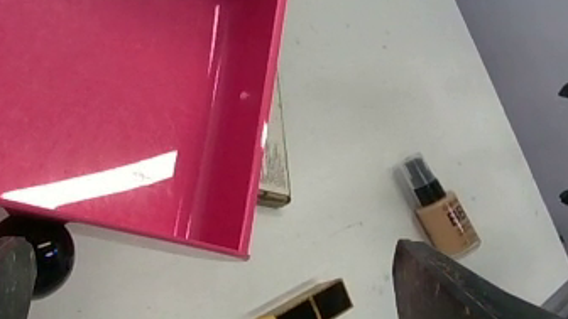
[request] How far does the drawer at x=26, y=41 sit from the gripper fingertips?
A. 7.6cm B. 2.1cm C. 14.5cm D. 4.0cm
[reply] C
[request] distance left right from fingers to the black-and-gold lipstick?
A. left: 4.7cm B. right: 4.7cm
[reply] B
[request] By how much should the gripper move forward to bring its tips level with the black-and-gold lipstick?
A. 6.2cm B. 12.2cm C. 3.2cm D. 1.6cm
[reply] B
